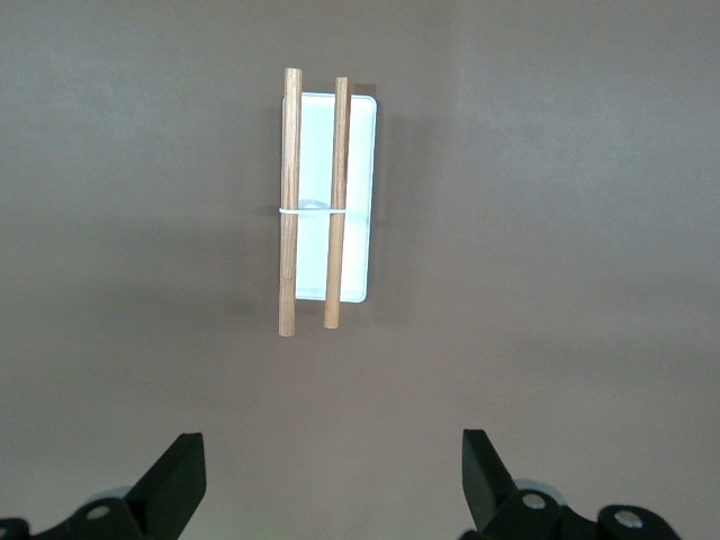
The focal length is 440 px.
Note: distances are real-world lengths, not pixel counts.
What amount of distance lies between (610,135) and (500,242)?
0.564ft

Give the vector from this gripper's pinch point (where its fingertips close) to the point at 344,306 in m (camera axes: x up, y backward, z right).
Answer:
(0.023, -0.384, -0.013)

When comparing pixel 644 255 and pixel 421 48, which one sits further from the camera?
pixel 644 255

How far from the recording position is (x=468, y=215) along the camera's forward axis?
52.0 cm

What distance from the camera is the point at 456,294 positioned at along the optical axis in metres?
0.541

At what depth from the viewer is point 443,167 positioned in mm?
509

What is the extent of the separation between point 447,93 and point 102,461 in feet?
2.172

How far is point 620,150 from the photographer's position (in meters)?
0.500

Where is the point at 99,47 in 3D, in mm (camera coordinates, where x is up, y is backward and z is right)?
(257, -488, -298)

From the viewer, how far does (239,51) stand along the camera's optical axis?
486mm

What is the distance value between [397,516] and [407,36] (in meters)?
0.621

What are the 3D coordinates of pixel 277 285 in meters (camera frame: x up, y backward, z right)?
(-0.013, -0.543, -0.107)

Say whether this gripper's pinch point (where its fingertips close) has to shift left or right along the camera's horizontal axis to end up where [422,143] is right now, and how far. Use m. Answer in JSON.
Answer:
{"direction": "right", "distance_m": 0.078}

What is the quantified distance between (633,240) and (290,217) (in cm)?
41.3

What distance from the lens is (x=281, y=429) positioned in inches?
23.08

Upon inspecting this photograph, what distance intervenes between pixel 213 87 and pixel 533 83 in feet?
1.192

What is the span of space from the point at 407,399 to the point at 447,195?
10.55 inches

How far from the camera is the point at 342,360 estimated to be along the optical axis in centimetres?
56.3

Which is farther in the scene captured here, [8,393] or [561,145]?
[8,393]

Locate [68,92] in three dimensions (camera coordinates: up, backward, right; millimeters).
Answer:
(211, -499, -341)

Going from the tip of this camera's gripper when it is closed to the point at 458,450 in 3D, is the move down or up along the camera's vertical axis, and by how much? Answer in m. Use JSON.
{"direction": "down", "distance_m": 0.175}

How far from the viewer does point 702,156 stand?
500 mm

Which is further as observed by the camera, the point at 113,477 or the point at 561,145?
the point at 113,477

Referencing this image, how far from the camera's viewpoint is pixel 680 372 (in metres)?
0.556

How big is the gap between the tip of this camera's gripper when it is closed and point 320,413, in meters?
0.436
